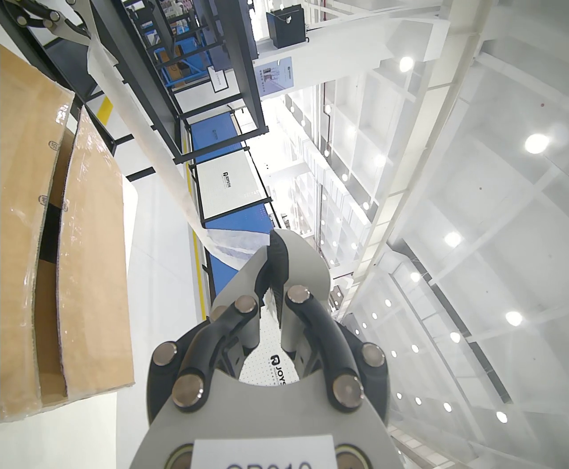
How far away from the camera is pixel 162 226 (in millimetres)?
2024

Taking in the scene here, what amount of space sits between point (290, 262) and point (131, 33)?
1009 millimetres

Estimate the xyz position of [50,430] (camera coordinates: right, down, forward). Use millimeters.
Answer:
(-291, 249, 247)

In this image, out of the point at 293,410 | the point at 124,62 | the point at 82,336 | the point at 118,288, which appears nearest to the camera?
the point at 293,410

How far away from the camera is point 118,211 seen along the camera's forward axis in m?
0.304

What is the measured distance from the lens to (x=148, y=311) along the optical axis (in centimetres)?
148.1

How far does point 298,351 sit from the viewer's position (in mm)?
85

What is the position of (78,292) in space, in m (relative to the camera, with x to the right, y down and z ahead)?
(-0.174, 0.048, 0.184)

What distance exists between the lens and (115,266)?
26.4cm

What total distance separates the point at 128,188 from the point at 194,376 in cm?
74.0

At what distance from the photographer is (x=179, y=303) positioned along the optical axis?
6.237 feet

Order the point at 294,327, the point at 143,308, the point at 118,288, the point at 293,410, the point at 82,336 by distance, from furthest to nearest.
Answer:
the point at 143,308 > the point at 118,288 > the point at 82,336 > the point at 294,327 > the point at 293,410

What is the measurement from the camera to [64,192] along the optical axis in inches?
7.41

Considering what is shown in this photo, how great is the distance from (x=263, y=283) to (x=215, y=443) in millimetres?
61

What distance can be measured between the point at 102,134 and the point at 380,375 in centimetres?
130.1

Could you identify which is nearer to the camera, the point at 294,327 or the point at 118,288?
the point at 294,327

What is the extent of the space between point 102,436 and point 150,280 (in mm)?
1463

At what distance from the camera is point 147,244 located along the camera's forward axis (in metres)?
1.724

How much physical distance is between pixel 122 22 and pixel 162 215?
65.79 inches

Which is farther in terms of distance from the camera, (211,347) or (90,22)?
(90,22)

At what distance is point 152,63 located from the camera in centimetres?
74.9

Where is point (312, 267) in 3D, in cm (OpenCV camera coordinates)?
(1.7, 1.5, 10.1)

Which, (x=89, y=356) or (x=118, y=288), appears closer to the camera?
(x=89, y=356)
